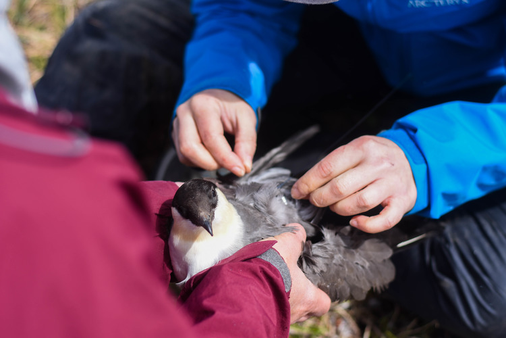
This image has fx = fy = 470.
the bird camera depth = 0.518 m
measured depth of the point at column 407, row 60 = 0.578 m
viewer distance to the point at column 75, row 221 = 0.260 m
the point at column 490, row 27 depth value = 0.523 m
